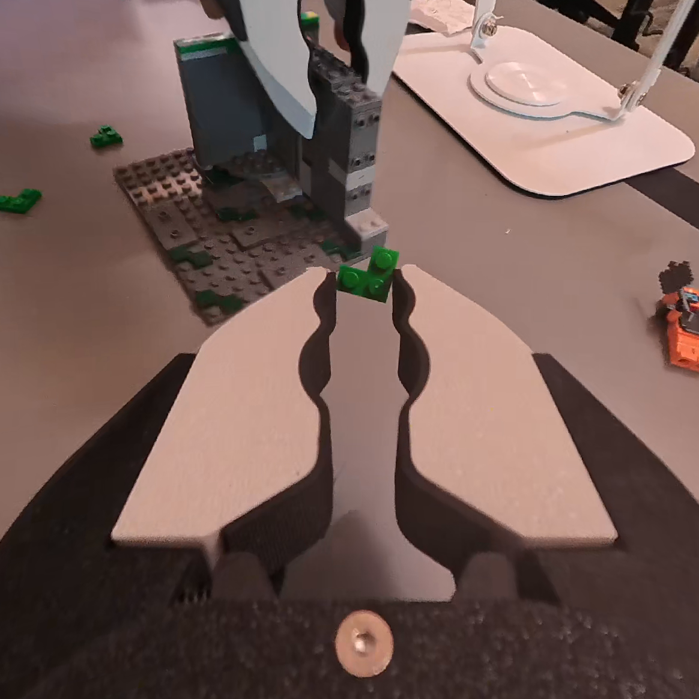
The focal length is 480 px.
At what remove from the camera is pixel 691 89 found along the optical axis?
0.389m

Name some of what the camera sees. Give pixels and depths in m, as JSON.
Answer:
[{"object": "grey baseplate", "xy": [193, 227], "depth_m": 0.245}, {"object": "small green corner plate", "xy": [365, 280], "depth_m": 0.142}, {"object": "wall", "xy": [343, 152], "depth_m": 0.212}]

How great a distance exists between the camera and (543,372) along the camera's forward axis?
0.090 metres

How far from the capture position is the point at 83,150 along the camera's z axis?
0.917ft

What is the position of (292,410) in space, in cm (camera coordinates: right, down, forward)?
(-1.0, 0.9, 8.4)

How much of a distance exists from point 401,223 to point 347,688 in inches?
9.45

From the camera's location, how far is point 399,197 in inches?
10.92

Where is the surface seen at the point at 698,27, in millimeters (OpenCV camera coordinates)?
(1152, -1074, 1461)

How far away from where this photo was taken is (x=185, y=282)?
0.228 metres

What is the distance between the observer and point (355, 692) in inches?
1.95

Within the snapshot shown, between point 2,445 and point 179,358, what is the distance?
5.06 inches

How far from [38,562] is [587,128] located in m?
0.389

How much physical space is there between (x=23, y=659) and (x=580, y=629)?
0.059 meters

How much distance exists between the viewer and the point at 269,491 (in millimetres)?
71

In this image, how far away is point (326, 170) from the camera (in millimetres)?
232
